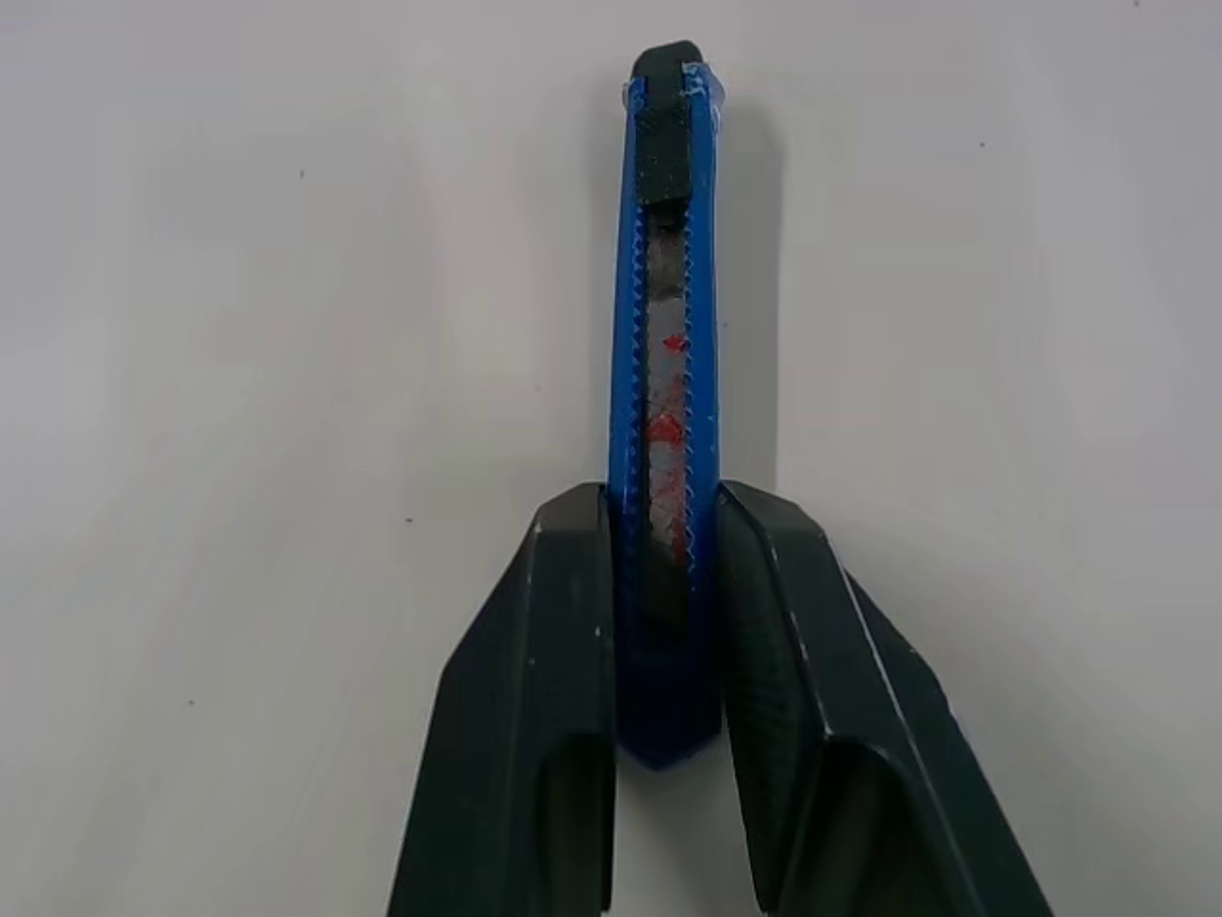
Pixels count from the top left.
Not the length, the width: how wide is the blue cutter @ (661,383)? Close to 14 millimeters.
What depth does the camera see the blue cutter @ (661,383) at? It's roughly 98 millimeters from the lens.
